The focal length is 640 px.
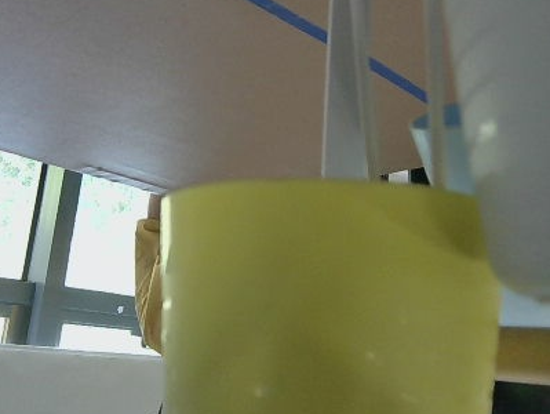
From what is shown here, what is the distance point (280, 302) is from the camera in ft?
0.303

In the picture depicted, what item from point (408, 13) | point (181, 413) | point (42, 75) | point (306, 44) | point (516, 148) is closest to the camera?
point (516, 148)

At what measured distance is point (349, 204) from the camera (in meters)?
0.091

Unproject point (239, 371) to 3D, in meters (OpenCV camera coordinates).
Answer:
(-0.005, 0.024, 0.095)

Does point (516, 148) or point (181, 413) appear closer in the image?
point (516, 148)

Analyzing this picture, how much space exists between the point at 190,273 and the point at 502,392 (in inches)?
23.28

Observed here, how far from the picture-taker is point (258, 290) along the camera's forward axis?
0.306 ft

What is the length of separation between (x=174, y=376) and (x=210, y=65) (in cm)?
31.8

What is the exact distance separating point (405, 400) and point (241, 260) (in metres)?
0.031

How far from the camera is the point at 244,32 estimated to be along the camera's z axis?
35.6 cm

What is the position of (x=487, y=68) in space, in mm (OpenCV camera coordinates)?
(30, -20, 90)

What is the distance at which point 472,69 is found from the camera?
0.095m

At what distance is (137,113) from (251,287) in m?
0.420

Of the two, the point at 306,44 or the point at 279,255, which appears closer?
the point at 279,255

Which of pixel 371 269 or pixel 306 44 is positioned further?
pixel 306 44

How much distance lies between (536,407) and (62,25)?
1.668ft

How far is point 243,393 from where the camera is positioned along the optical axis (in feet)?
0.312

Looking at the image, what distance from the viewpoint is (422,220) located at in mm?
93

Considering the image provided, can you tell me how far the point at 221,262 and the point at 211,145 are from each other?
1.520 ft

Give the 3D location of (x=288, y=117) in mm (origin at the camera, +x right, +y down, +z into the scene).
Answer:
(10, -67, 477)

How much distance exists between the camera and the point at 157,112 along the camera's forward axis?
48.9 cm

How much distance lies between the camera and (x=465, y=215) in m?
0.097

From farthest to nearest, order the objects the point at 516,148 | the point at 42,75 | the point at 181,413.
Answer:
the point at 42,75
the point at 181,413
the point at 516,148
